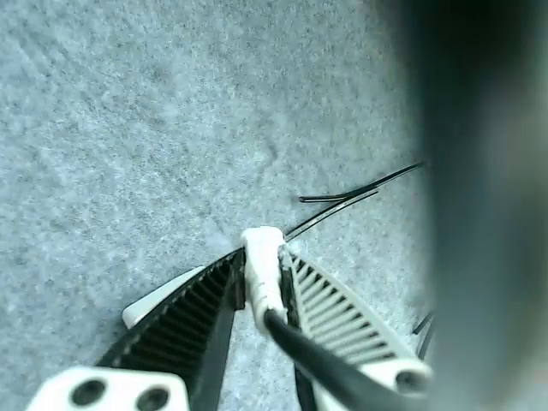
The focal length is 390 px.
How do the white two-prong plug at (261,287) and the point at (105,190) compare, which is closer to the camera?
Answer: white two-prong plug at (261,287)
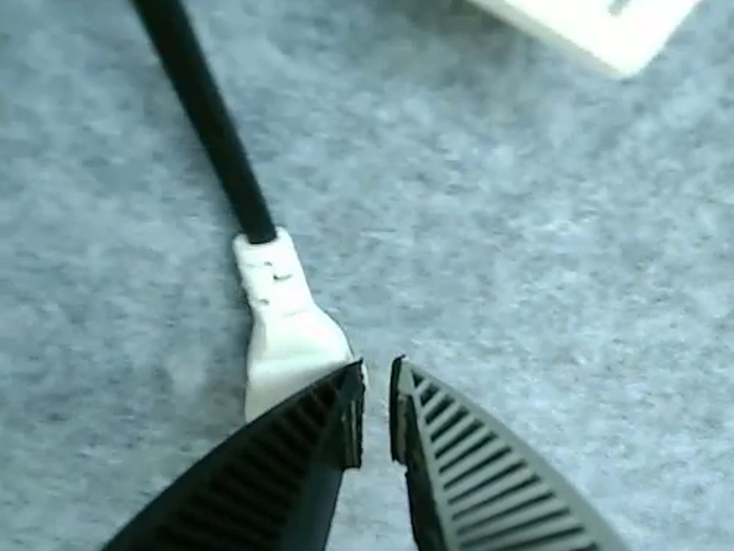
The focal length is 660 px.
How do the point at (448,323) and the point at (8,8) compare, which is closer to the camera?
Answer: point at (8,8)
